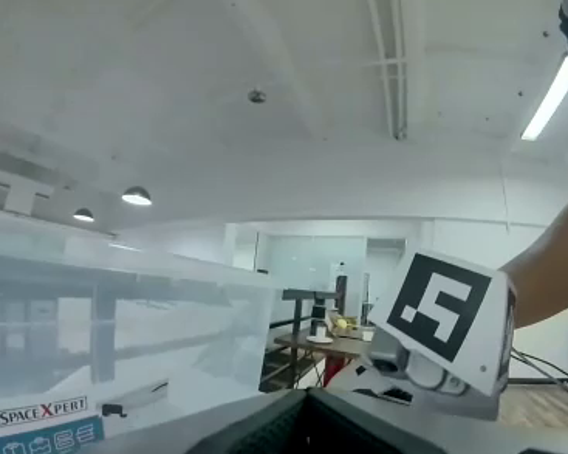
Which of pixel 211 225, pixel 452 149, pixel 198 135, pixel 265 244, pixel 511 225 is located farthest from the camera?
pixel 265 244

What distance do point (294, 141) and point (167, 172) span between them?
124.47 inches

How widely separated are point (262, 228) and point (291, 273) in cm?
133.7

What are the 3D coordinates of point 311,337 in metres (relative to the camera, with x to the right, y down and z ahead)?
(0.159, 0.635, 1.245)

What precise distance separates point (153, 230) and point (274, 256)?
3.23m

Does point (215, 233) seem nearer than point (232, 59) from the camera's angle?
No

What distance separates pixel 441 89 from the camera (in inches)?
93.06

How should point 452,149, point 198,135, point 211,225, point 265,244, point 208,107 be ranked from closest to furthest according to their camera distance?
point 452,149
point 208,107
point 198,135
point 211,225
point 265,244

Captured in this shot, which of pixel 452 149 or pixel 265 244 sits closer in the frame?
pixel 452 149

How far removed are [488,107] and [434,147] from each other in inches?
37.34

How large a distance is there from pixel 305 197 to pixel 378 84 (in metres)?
1.91

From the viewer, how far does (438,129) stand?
301.8cm

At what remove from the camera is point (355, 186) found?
3.45 metres

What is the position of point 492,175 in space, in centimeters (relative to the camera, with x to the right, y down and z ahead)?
(289.2, -84.2, 261.6)

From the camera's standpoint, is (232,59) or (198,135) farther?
(198,135)

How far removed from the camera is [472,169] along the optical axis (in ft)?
9.05

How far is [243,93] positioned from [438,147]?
9.552ft

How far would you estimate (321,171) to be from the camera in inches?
147.04

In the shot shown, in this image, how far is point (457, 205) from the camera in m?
2.75

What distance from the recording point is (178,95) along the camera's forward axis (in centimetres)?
326.3

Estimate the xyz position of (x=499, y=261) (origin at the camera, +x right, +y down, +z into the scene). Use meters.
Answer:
(2.813, 0.335, 2.352)

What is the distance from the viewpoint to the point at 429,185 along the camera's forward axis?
9.796 ft

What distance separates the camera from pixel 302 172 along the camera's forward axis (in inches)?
152.15
